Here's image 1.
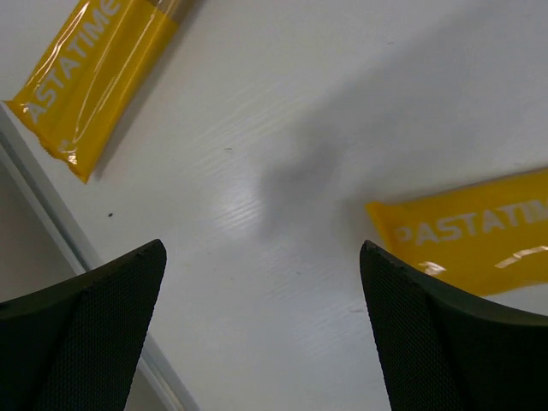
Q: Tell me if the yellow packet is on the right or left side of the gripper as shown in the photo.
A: Left.
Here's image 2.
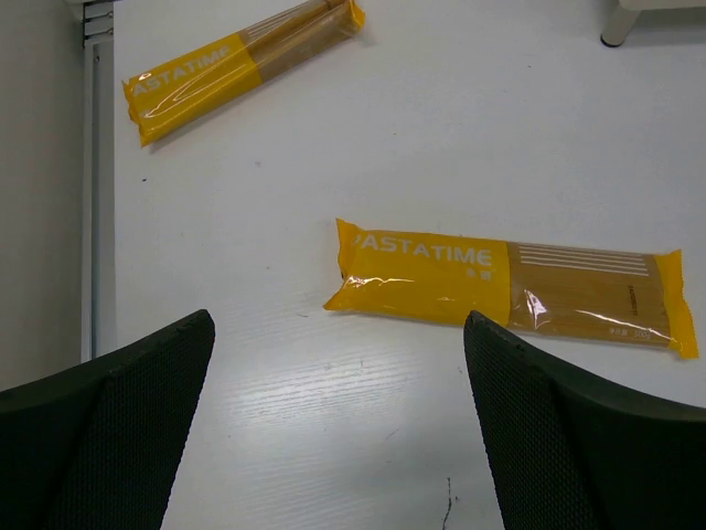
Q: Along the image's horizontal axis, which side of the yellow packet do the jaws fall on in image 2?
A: Left.
